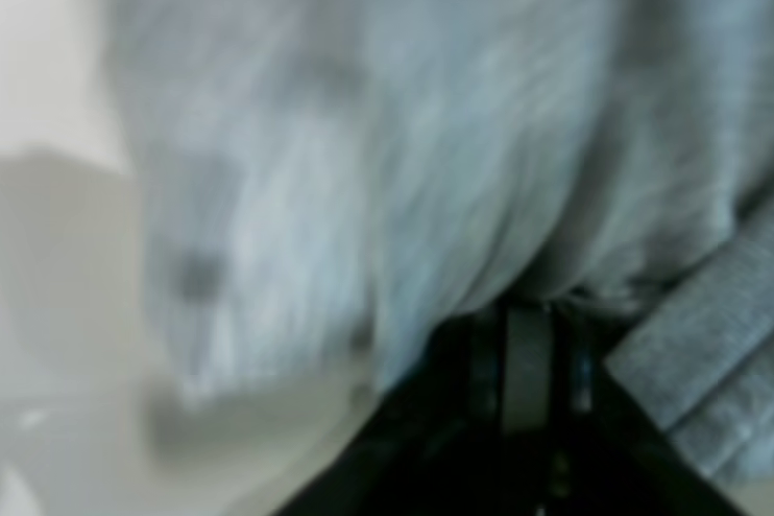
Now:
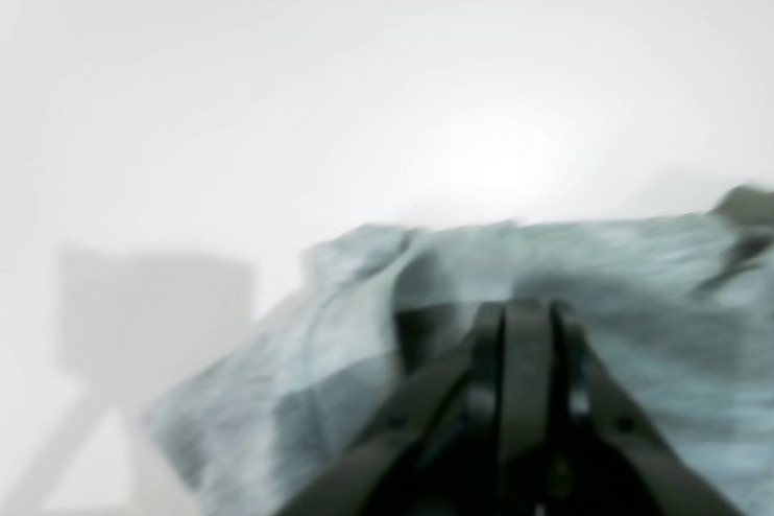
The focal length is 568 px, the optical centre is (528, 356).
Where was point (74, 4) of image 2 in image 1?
out of view
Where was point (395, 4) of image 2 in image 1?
out of view
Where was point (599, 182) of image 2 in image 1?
out of view
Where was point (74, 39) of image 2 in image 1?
out of view
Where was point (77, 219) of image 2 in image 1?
out of view
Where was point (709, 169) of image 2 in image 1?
out of view
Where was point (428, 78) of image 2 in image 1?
out of view
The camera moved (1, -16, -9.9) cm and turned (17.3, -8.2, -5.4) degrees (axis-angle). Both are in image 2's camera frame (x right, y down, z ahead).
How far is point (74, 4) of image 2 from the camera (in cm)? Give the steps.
In image 1: out of view, so can't triangulate
Depth by eye ≈ 15.2 cm
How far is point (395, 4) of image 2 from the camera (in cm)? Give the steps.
In image 1: out of view, so can't triangulate
Depth by eye ≈ 17.2 cm
